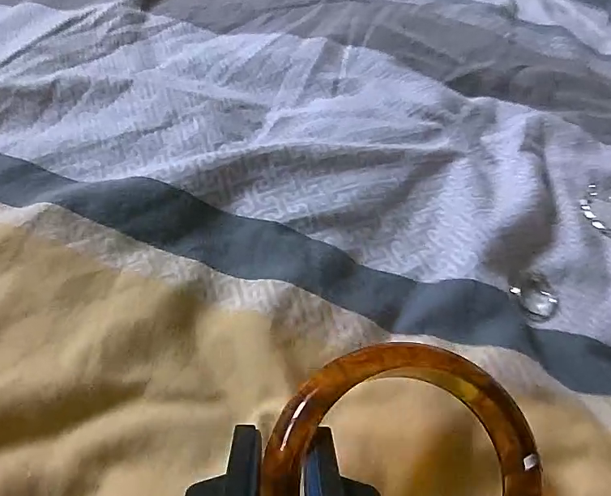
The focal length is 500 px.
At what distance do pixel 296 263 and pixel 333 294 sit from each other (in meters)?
0.018

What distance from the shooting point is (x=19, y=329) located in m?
0.140

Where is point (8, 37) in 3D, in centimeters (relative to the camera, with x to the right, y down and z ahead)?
(-20.2, -15.5, 28.3)

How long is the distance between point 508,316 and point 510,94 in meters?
0.198

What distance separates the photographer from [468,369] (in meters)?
0.125

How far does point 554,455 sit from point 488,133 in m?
0.180

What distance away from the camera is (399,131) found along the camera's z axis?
0.795 ft

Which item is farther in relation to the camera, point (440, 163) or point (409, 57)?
point (409, 57)

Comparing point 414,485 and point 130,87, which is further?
point 130,87

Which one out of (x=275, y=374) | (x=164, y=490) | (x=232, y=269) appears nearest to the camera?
(x=164, y=490)

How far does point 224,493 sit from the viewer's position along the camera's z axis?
8.7 cm

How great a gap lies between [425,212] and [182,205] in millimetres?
97

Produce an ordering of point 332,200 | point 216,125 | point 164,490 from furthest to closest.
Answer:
1. point 216,125
2. point 332,200
3. point 164,490

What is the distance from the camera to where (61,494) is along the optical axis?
0.362 feet

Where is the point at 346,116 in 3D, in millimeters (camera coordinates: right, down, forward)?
(21, -66, 246)

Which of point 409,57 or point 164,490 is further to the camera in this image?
point 409,57

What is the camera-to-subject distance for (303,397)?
0.380 ft

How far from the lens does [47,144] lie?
201mm

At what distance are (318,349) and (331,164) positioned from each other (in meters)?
0.092

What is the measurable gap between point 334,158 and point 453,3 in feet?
1.112

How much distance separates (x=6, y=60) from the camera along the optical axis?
0.834ft

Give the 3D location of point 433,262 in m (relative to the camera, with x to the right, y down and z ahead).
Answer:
(0.047, 0.005, 0.182)

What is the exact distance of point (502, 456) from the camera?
11.7 cm
